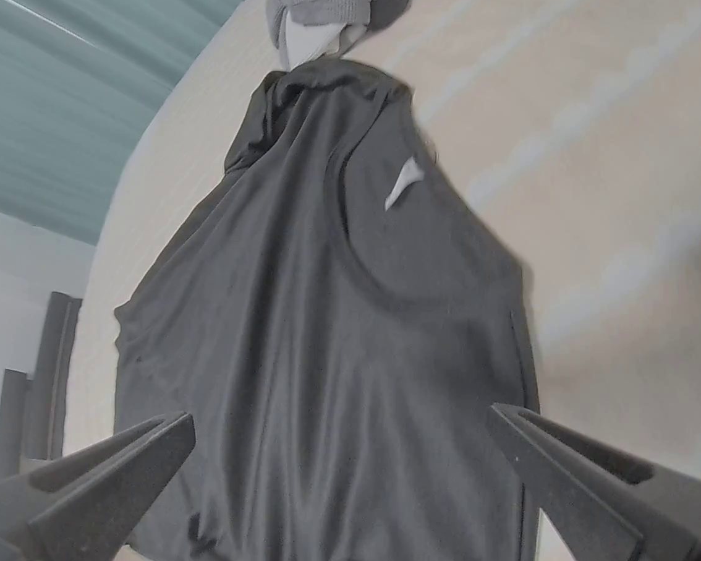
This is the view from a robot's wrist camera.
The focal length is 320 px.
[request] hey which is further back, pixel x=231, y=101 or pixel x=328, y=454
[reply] pixel x=231, y=101
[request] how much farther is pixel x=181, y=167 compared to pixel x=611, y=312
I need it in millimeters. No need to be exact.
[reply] 421
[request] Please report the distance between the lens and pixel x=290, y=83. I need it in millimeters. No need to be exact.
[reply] 264
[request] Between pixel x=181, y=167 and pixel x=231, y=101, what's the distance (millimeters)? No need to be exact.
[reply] 162
